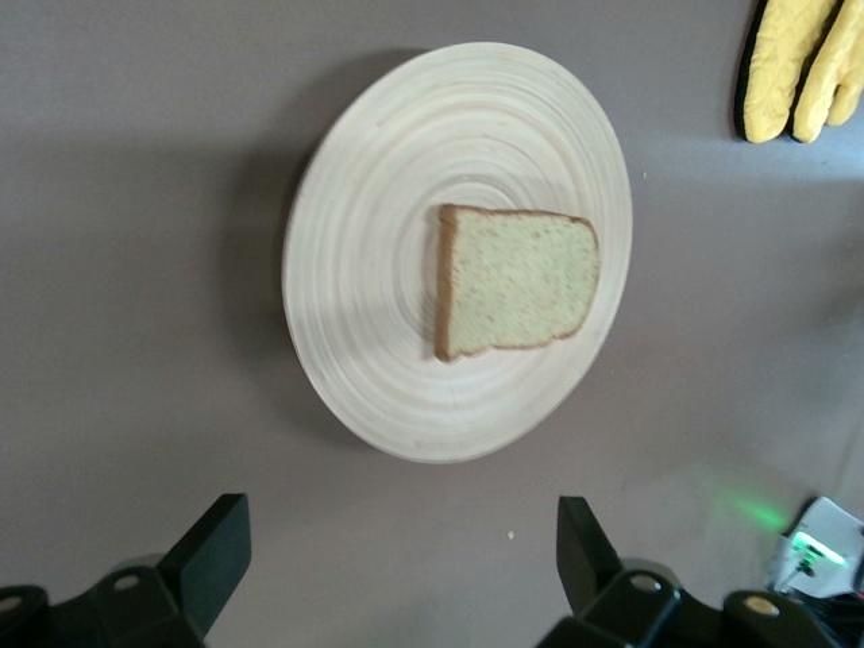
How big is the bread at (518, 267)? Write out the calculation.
Physical size ≈ 11.0 cm
Edge pixels: (515, 347), (521, 211)
Size in the image = sqrt((521 - 515)^2 + (347 - 211)^2) = 136 px
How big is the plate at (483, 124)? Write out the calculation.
Physical size ≈ 30.3 cm
Edge pixels: (374, 446), (541, 55)
Size in the image = sqrt((541 - 374)^2 + (446 - 55)^2) = 425 px
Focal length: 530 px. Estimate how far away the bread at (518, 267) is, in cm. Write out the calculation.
Depth = focal length * physical size / size in the image = 530 * 11.0 / 136 = 42.9 cm
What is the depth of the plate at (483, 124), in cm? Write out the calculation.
Depth = focal length * physical size / size in the image = 530 * 30.3 / 425 = 37.8 cm
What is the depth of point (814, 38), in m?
0.571
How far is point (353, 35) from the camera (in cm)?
33.1
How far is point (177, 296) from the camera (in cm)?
31.9
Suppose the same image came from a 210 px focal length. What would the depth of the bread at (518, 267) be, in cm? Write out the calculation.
Depth = focal length * physical size / size in the image = 210 * 11.0 / 136 = 17.0 cm
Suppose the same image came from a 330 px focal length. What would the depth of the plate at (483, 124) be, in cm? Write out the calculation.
Depth = focal length * physical size / size in the image = 330 * 30.3 / 425 = 23.5 cm
